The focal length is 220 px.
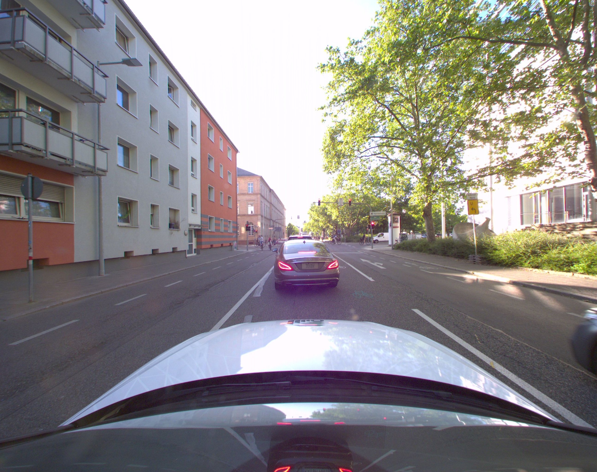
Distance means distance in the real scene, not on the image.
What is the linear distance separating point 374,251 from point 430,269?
1155 centimetres

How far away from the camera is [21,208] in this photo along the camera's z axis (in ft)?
23.1

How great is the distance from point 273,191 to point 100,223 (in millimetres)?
50876

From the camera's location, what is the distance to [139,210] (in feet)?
37.8

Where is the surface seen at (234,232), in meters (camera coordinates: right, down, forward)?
(-8.12, -0.21, 26.44)

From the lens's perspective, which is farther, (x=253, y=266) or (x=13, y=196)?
(x=253, y=266)

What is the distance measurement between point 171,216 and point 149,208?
2558 millimetres

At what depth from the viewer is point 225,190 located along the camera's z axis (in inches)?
941

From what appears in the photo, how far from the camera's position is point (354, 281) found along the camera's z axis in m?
7.48

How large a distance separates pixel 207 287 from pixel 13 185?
6547 mm

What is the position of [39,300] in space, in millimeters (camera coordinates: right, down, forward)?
(-6766, 1660, 5746)

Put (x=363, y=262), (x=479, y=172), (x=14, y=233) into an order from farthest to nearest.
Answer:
(x=479, y=172) → (x=363, y=262) → (x=14, y=233)

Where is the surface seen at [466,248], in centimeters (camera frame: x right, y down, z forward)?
(884, 73, 1203)

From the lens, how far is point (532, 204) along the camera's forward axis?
22.5 m

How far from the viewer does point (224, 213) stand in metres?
23.4

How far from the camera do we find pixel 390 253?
18.7 m

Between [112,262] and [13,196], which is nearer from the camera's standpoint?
[13,196]

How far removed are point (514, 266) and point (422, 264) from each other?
3548mm

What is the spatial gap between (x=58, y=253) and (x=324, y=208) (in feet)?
199

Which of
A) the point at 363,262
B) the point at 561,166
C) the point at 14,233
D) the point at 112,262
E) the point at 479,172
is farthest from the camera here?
the point at 479,172

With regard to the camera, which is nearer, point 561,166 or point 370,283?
point 370,283

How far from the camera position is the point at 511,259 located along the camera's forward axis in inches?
371

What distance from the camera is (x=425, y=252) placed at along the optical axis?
16552 millimetres
